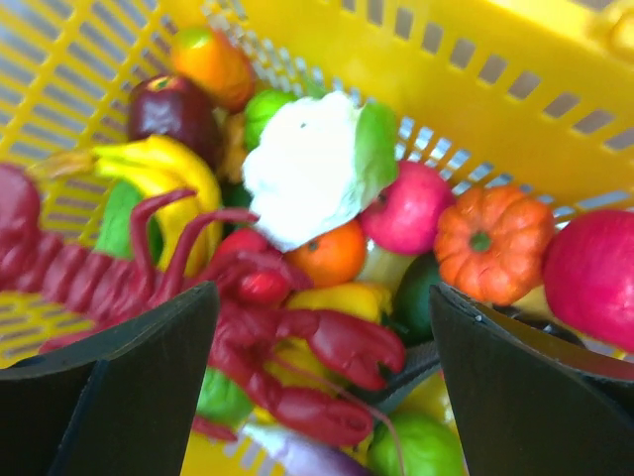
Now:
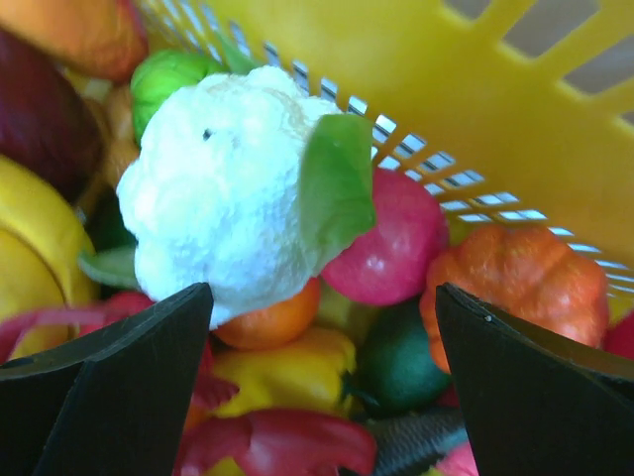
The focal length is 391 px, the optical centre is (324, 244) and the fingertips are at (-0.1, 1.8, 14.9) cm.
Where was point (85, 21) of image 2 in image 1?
[228, 71]
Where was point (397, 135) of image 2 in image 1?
[416, 129]
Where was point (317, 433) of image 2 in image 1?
[363, 330]
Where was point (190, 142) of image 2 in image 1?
[292, 131]
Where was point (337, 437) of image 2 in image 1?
[377, 336]
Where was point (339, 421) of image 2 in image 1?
[378, 327]
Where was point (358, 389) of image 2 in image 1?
[393, 321]
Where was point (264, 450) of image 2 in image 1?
[327, 334]
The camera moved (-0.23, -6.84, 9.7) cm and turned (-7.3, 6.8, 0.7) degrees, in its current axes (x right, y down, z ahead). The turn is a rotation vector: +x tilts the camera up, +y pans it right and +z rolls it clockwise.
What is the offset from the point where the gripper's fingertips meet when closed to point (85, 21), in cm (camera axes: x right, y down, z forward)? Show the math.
Same point in image 1: (228, 71)
Lens distortion: small
Corrected for the turn = (228, 71) rotated by (7.3, -6.8, -0.7) degrees = (166, 1)
Disparity in x = 166 − 85 = 81 px
Pixels from centre = 166 − 324 = -158 px
Depth = (focal length × move right − pixels from centre × move ahead) ÷ disparity = (391 × (-0.23) − (-158) × 9.7) ÷ 81 = (-89.93 − (-1532.6)) ÷ 81 = 1442.67 ÷ 81 = 17.8 cm
Right of the camera ≈ -11.1 cm
Down from the camera ≈ -10.3 cm
Offset = (right, down, depth) − fingertips = (-11.1, -10.3, 17.8) − (-0.1, 1.8, 14.9) = (-11.0, -12.1, 2.9) cm
Between the fingers? no
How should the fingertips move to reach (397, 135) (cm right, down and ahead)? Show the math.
Same point in image 1: (416, 129)
Lens distortion: small
Corrected for the turn = (416, 129) rotated by (7.3, -6.8, -0.7) degrees = (369, 75)
Disparity in y = 75 − 135 = -60 px
Pixels from centre = 75 − 244 = -169 px
Depth = (focal length × move down − pixels from centre × move ahead) ÷ disparity = (391 × (-6.84) − (-169) × 9.7) ÷ (-60) = (-2674.44 − (-1639.3)) ÷ (-60) = -1035.14 ÷ (-60) = 17.3 cm
Right of the camera = (x − centre x) × depth ÷ focal length = (397 − 324) × 17.3 ÷ 391 = 3.2 cm
Down from the camera = (y − centre y) × depth ÷ focal length = (135 − 244) × 17.3 ÷ 391 = -4.8 cm
Offset = (right, down, depth) − fingertips = (3.2, -4.8, 17.3) − (-0.1, 1.8, 14.9) = (3.3, -6.6, 2.4) cm
Between the fingers? no
